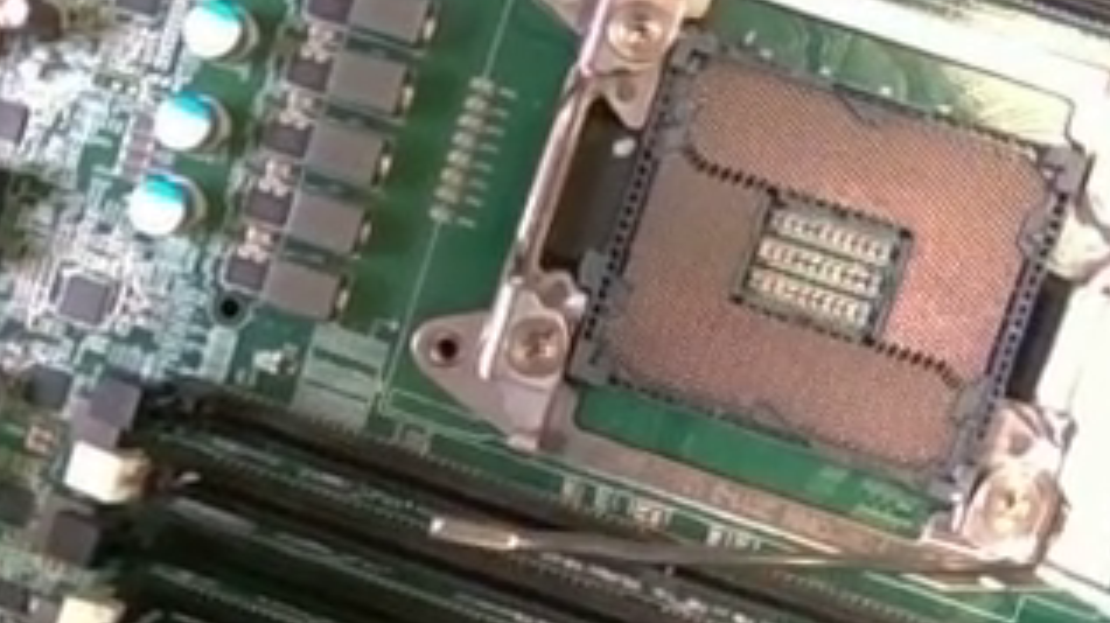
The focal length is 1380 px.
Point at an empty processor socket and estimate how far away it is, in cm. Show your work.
Position in the image: (810, 257)
Opposite edges: (620, 204), (1025, 328)
Span in the image = √((1025 - 620)² + (328 - 204)²) = 424 px
Actual span ≈ 5.9 cm
Distance from the camera = focal length · actual span / span in the image = 1380 · 5.9 / 424 = 19.2 cm
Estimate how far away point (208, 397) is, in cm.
19.9
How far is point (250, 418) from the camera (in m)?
0.200
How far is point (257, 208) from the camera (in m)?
0.204
